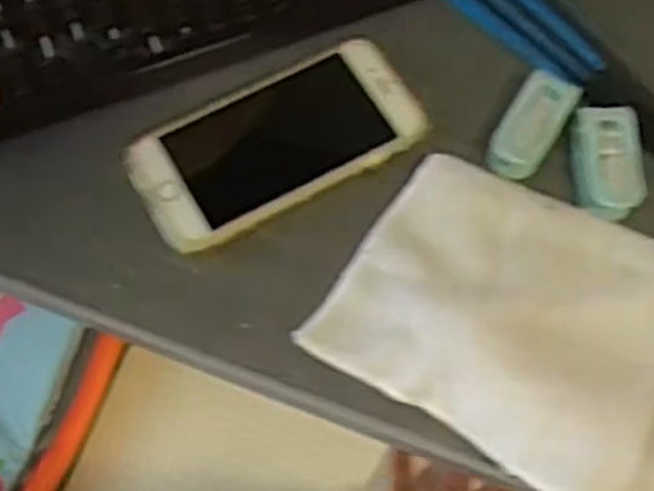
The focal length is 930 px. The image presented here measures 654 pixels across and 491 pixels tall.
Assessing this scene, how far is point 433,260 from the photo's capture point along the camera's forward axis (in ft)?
1.388

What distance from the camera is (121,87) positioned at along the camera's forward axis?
463 mm

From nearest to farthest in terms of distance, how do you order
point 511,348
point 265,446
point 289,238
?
1. point 511,348
2. point 289,238
3. point 265,446

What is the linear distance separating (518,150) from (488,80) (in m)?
0.051

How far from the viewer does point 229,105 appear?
46.8 centimetres

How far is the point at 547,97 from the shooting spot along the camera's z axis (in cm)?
45.2

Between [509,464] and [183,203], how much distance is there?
18.9 centimetres

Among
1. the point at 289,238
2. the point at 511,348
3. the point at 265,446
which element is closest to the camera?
the point at 511,348

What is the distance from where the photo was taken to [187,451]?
549mm

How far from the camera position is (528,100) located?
0.451 metres

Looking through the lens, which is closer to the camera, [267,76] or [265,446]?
[267,76]

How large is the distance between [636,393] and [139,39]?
0.291 metres

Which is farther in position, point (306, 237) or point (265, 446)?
point (265, 446)

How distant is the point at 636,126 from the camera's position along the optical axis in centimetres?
44.4

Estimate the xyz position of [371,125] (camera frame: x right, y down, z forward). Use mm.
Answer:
(22, -59, 460)

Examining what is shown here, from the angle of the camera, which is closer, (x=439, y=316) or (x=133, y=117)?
(x=439, y=316)

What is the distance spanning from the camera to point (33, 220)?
17.41 inches

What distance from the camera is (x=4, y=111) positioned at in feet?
1.496

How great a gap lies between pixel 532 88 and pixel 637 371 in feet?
0.472

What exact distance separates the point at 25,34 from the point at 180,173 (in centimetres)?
11.3

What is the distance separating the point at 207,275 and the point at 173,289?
1.7 cm

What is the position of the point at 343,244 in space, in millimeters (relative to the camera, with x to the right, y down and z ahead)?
(8, 0, 440)

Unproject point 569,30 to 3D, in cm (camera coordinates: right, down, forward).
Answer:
(12.5, -11.0, 48.0)
